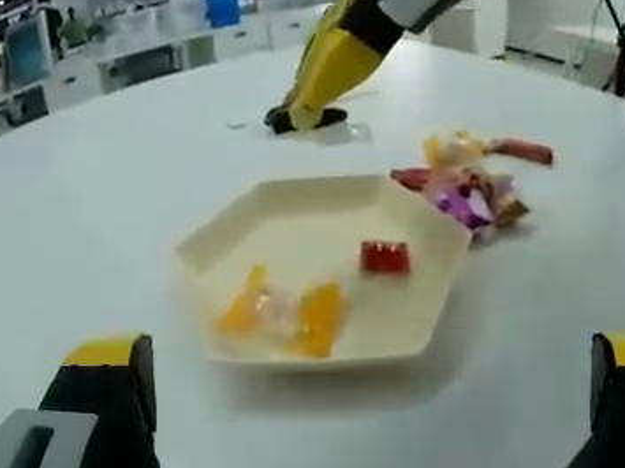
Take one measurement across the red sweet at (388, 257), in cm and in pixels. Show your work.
Physical size ≈ 3.7 cm
Opposite edges: (360, 257), (409, 257)
Size in the image = 409 - 360 = 49 px
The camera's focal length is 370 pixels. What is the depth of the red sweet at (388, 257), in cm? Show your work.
Distance = focal length * physical size / size in the image = 370 * 3.7 / 49 = 27.9 cm
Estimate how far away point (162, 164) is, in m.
0.454
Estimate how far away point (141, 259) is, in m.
0.288
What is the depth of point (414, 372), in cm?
20.3
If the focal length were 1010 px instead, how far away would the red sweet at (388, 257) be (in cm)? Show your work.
Distance = focal length * physical size / size in the image = 1010 * 3.7 / 49 = 76.3 cm
